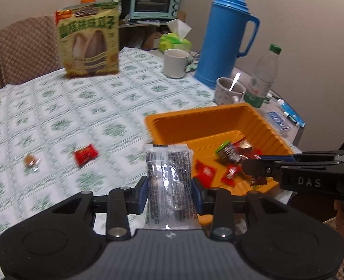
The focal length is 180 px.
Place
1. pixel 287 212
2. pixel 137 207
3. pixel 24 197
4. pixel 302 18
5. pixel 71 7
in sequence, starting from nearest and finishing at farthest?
1. pixel 287 212
2. pixel 137 207
3. pixel 24 197
4. pixel 71 7
5. pixel 302 18

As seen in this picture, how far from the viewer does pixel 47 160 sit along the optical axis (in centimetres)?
29.2

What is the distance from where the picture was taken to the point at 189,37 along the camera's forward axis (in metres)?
1.319

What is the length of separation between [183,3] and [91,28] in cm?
116.1

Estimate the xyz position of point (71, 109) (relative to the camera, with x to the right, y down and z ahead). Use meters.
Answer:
(-0.257, -0.076, 0.404)

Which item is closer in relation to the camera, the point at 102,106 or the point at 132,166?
the point at 132,166

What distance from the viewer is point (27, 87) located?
0.448m

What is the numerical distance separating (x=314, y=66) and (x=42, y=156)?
1.204m

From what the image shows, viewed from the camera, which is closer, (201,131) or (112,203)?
(112,203)

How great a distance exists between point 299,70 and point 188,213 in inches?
41.65

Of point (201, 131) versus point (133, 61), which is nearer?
point (201, 131)

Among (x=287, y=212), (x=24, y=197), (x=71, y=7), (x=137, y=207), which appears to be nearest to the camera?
(x=287, y=212)

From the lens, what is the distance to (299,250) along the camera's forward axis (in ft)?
0.134

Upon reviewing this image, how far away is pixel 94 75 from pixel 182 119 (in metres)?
0.379

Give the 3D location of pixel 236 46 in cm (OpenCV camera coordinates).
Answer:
(20.5, -29.6, 48.8)

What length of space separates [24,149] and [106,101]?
24.5 centimetres

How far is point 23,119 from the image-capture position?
1.150 ft

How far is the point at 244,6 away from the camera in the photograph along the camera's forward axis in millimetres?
394

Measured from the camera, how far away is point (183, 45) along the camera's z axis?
2.279 feet

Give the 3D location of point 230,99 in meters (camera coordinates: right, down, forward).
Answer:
(0.159, -0.111, 0.465)

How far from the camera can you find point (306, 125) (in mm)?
871

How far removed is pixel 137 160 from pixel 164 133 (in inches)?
2.90

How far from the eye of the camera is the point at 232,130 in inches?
17.21
